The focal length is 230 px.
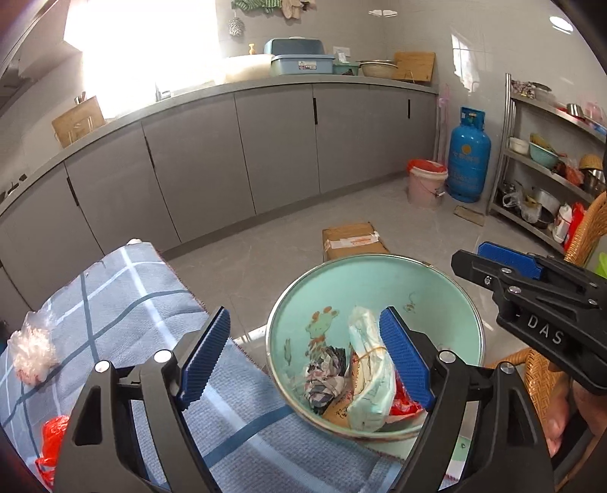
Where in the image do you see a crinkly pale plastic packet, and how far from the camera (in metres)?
(370, 376), 0.214 metres

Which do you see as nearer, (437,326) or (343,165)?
(437,326)

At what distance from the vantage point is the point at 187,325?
21.8cm

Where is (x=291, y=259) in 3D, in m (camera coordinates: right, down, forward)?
(-0.053, 0.045, 1.044)

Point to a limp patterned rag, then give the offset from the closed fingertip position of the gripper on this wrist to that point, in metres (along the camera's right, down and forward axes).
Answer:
(323, 376), offset (0.026, 0.133, 0.147)

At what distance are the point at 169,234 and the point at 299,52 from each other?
4.407 feet

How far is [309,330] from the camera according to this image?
0.988 ft

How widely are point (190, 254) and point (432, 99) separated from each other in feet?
6.749

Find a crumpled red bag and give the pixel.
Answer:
(53, 440)

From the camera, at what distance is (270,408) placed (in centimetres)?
15.0

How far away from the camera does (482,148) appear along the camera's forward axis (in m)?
1.071

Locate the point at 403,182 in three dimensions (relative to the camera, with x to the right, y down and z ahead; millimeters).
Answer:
(756, -506, 1608)

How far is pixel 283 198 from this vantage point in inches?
49.30

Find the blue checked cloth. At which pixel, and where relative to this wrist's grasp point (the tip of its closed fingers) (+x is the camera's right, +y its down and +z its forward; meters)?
[125,300], offset (-0.238, 0.033, 0.110)

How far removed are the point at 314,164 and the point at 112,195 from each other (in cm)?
104.7

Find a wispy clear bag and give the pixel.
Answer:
[32, 353]

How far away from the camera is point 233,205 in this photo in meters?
1.123

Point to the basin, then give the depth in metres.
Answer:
(448,288), 0.232 metres

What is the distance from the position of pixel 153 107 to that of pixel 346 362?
41.80 inches

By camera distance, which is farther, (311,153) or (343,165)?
(343,165)

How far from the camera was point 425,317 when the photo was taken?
0.274 m

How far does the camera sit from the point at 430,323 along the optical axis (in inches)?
10.51

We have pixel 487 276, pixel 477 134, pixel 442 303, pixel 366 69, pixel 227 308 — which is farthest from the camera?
pixel 366 69
